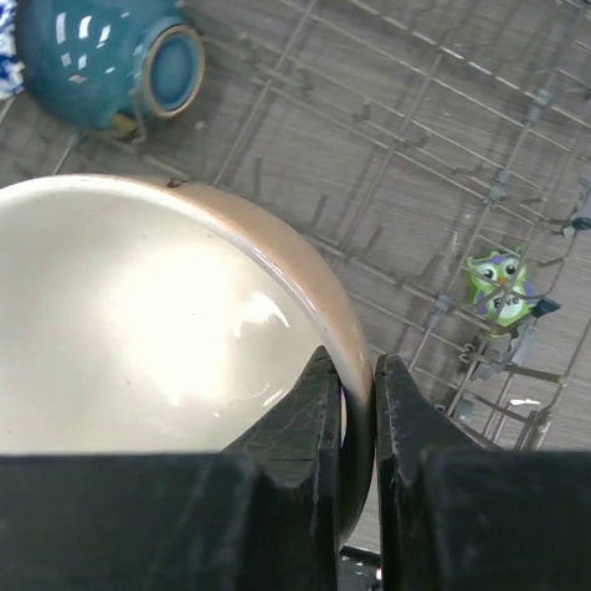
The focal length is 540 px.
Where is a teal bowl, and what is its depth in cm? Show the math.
Position in the image: (109, 47)
Opposite edges: (25, 65), (204, 65)
Size in pixels = 204 − 25 = 179 px
True size ≈ 10.8 cm
Distance from the camera = focal length × true size ÷ size in pixels = 540 × 10.8 ÷ 179 = 32.6 cm
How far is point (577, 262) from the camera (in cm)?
46.9
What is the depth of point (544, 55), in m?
0.475
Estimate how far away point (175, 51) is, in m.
0.345
